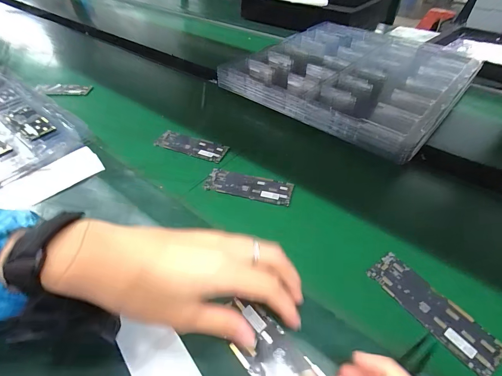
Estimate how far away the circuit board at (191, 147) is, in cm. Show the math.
Endpoints: (159, 137), (224, 156)
True size ≈ 11.7 cm
Size in the image = √((224 - 159)² + (156 - 137)²) = 68 px
Focal length ≈ 280 px
Depth = focal length · true size / size in the image = 280 · 11.7 / 68 = 48.2 cm
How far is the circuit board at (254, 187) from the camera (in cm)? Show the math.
Endpoints: (206, 177), (292, 195)
True size ≈ 12.8 cm
Size in the image = √((292 - 206)² + (195 - 177)²) = 88 px
Depth = focal length · true size / size in the image = 280 · 12.8 / 88 = 40.7 cm
